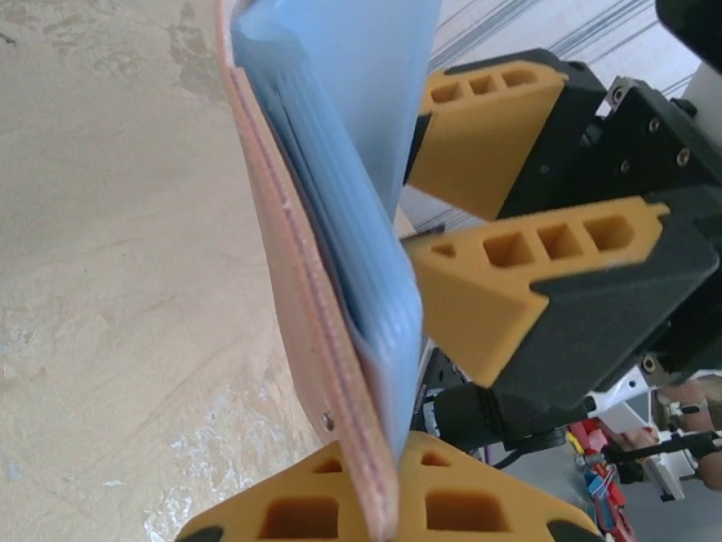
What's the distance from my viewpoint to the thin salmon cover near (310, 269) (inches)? 2.4 in
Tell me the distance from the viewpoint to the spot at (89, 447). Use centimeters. 24.8 cm
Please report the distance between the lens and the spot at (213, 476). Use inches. 11.6 in
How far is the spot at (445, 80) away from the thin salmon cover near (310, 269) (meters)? 0.126 m
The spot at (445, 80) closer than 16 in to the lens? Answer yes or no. yes
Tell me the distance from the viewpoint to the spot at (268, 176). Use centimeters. 6.4 cm
